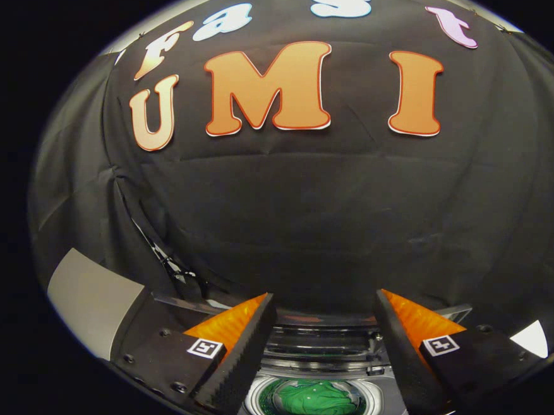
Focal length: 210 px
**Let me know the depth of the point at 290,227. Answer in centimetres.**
approximately 73.6 cm

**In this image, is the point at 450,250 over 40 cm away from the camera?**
yes

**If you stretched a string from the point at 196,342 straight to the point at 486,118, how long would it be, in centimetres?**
approximately 83.6 cm

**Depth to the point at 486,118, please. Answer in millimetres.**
approximately 335 mm

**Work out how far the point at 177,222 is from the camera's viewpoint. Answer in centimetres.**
approximately 93.0 cm

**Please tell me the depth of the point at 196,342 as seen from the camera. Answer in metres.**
approximately 0.072 m

